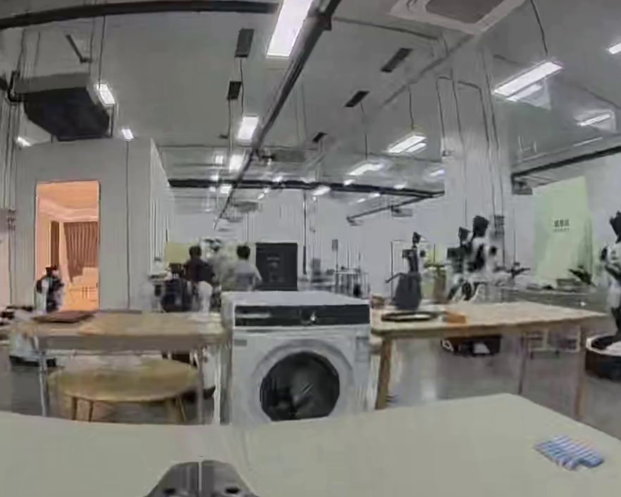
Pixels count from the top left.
more remote of the spot at (145,345) and the spot at (115,208) - The spot at (115,208)
estimated depth of the spot at (466,213) - 6.87 metres
the spot at (84,83)/the spot at (396,459) farther from lens - The spot at (84,83)
larger camera distance the spot at (8,295) or the spot at (145,426) - The spot at (8,295)
true distance the spot at (145,426) to the spot at (8,295) - 5.83 metres
